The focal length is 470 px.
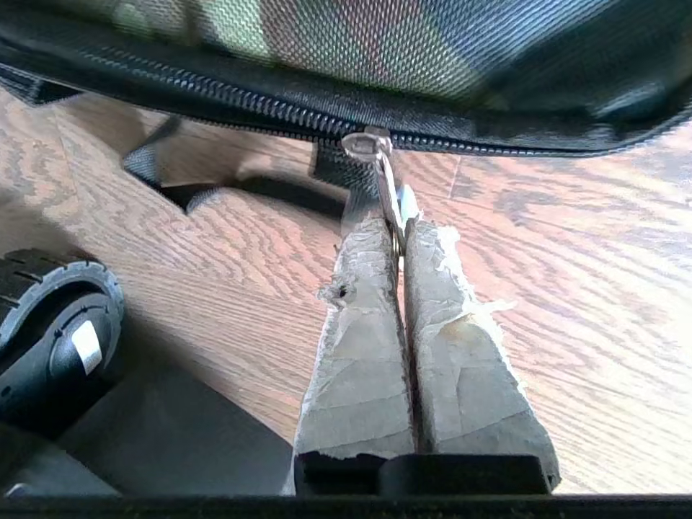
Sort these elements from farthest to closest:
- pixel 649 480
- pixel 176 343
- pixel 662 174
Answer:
pixel 176 343, pixel 649 480, pixel 662 174

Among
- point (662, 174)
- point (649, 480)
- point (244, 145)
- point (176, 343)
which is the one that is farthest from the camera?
point (176, 343)

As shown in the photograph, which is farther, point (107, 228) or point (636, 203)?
point (107, 228)

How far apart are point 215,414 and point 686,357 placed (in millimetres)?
376

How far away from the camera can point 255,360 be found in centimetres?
45.6

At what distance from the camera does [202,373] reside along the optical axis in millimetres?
495

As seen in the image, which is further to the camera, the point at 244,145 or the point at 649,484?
the point at 649,484

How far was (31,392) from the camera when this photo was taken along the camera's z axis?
35.5 centimetres

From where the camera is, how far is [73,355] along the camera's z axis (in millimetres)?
392

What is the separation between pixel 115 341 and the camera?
0.454 meters

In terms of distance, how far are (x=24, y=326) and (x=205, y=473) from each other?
7.08 inches

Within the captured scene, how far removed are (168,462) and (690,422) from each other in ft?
1.315

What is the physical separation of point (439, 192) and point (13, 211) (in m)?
0.394

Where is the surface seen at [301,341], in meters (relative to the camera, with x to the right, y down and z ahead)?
(-0.040, 0.074, 0.419)

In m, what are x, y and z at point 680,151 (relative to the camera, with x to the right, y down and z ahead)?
(0.179, -0.058, 0.244)

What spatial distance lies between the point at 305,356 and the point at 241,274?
99 mm

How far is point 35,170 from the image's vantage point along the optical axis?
1.303ft

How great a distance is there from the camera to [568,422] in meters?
0.377

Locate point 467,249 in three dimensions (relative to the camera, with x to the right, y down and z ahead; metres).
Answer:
(0.083, -0.007, 0.314)

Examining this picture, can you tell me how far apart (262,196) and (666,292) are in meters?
0.278

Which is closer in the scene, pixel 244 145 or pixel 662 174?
pixel 662 174

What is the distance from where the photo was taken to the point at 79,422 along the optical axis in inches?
13.68

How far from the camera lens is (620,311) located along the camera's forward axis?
0.307m
